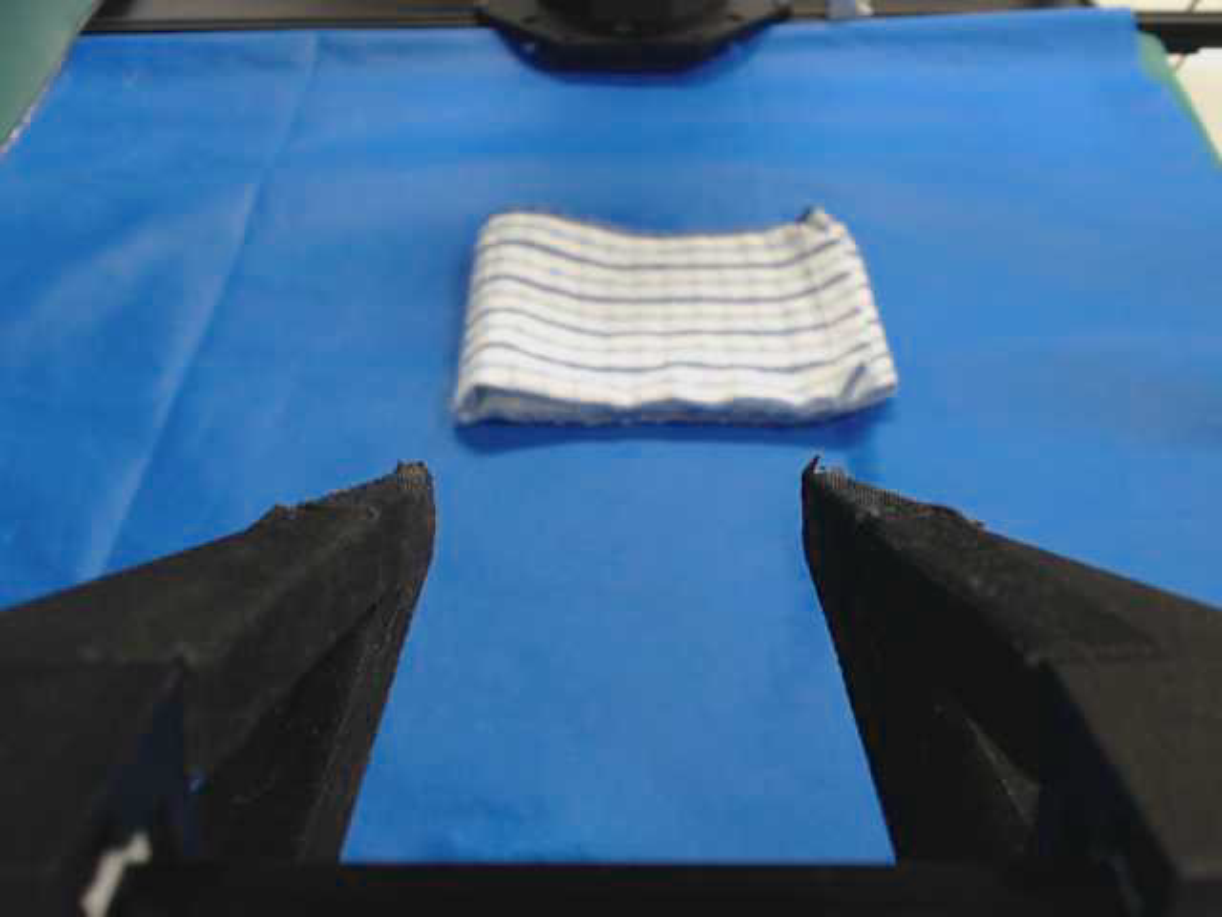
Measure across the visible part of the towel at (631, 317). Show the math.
Actual size ≈ 17.8 cm
Opposite edges: (466, 317), (879, 317)
Size in pixels = 879 - 466 = 413 px
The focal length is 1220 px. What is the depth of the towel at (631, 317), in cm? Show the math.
Distance = focal length * actual size / size in pixels = 1220 * 17.8 / 413 = 52.6 cm
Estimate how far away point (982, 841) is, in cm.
12.2
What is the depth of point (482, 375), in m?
0.49
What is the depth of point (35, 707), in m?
0.09
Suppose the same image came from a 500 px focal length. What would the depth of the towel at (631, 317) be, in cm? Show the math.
Distance = focal length * actual size / size in pixels = 500 * 17.8 / 413 = 21.5 cm
